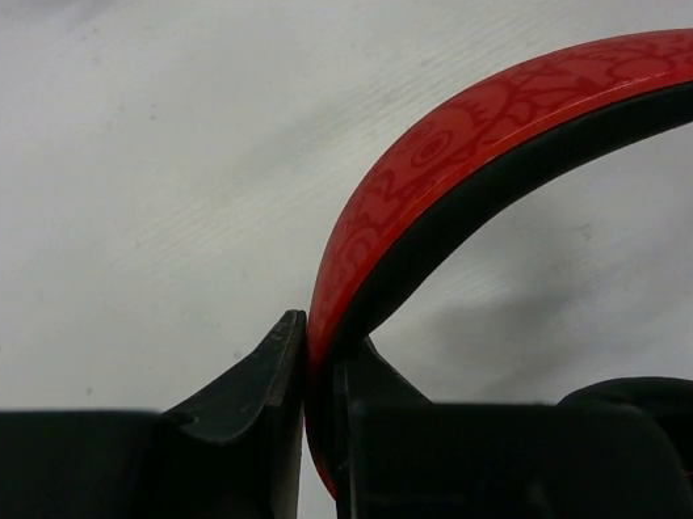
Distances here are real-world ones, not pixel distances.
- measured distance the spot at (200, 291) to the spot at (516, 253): 0.180m.
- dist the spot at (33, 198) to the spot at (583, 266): 0.316m.
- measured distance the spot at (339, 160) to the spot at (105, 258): 0.147m.
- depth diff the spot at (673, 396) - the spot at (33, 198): -0.103m.
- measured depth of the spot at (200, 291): 0.294m.
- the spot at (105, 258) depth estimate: 0.295m.
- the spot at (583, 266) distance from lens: 0.285m.
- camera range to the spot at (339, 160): 0.286m.
